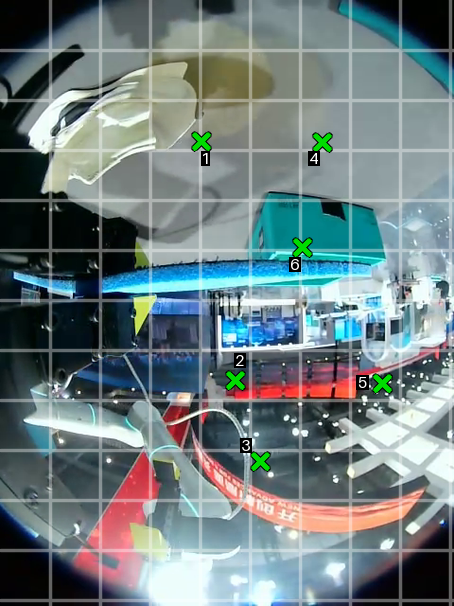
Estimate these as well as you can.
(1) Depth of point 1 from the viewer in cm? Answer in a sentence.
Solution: Judging by eye, point 1 is 24 centimeters from the camera.
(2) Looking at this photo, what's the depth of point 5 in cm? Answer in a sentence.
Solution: The estimated depth of point 5 from the camera is 554 centimeters.
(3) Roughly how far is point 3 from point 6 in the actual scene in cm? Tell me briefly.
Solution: Straight-line distance, point 3 to point 6: 570 centimeters.
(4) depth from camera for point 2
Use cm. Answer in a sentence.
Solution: In this image, the depth of point 2 is roughly 644 centimeters.
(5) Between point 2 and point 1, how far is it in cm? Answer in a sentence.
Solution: The segment joining point 1 and point 2 has a length of 695 centimeters.
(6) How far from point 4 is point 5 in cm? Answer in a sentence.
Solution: The Euclidean distance from point 5 to point 4 measures 878 centimeters.
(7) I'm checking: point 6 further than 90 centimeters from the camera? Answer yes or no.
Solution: no
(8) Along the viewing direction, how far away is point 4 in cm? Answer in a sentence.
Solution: From where the picture was taken, point 4 is about 22 centimeters away.
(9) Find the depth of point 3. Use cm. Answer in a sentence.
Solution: The picture puts point 3 at a depth of 391 centimeters.
